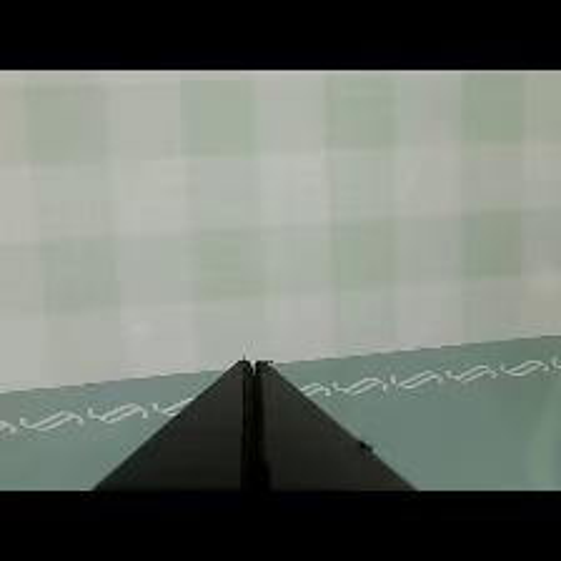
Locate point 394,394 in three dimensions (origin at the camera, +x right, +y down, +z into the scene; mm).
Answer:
(80, 63, 362)

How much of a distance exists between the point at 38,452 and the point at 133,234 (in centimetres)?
13.0

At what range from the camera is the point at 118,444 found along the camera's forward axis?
336 millimetres

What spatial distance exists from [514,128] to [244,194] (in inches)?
6.46

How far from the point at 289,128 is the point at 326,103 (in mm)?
25

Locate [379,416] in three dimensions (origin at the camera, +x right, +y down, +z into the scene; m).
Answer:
(0.071, 0.076, 0.362)

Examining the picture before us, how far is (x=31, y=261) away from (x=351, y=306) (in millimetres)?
178

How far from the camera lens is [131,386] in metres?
0.33

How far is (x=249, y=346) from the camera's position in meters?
0.34

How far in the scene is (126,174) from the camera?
0.32 meters

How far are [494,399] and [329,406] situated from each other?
0.351ft

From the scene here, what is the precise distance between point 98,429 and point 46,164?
14.6 cm

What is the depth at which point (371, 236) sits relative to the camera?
1.136 feet

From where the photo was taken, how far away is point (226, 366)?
34.2 cm

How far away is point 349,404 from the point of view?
358 millimetres

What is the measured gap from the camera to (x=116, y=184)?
0.32 meters

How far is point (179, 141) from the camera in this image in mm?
319

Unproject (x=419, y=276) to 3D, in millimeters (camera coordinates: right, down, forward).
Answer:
(93, -8, 355)
